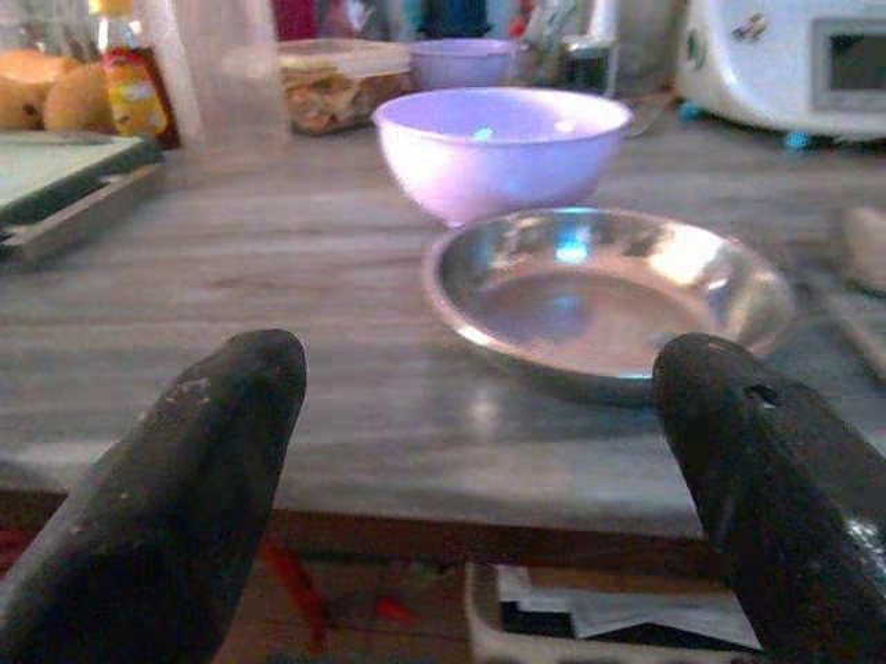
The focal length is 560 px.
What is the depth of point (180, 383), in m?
0.07
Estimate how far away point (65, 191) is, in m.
0.40
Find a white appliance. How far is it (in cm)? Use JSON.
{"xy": [785, 65], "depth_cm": 50.6}
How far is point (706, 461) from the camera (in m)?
0.08
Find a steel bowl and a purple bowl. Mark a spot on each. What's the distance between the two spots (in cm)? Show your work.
Steel bowl: pixel (571, 296), depth ~ 28.4 cm
Purple bowl: pixel (475, 152), depth ~ 30.8 cm
Offset across the image ~ 9.4 cm
Depth offset = 30.8 - 28.4 = 2.4 cm
Distance = sqrt(offset across the image**2 + depth offset**2) = sqrt(9.4**2 + 2.4**2) = 9.7 cm
